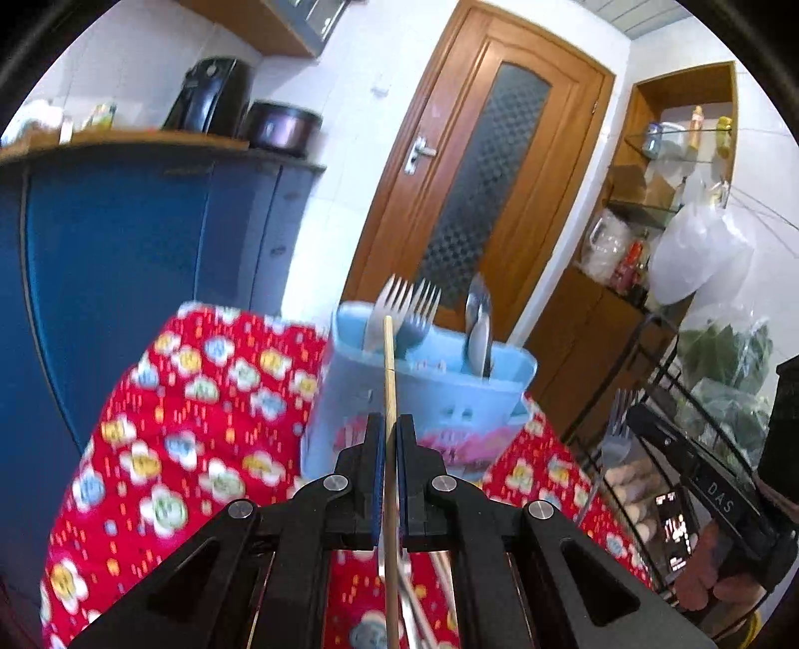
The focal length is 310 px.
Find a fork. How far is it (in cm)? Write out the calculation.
Location: (395, 298)
Endpoints: (372, 309), (401, 324)
Span in pixels = √((401 - 372)² + (324 - 309)²) = 33 px
Real span ≈ 2.6 cm
Depth = focal length × real span / span in pixels = 310 × 2.6 / 33 = 24.4 cm
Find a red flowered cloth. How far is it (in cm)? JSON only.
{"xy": [203, 424], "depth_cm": 24.4}
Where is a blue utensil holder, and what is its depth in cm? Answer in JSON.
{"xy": [467, 415], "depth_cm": 22.2}
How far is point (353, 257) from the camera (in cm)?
139.6
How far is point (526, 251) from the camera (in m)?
1.33
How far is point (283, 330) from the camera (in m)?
0.41
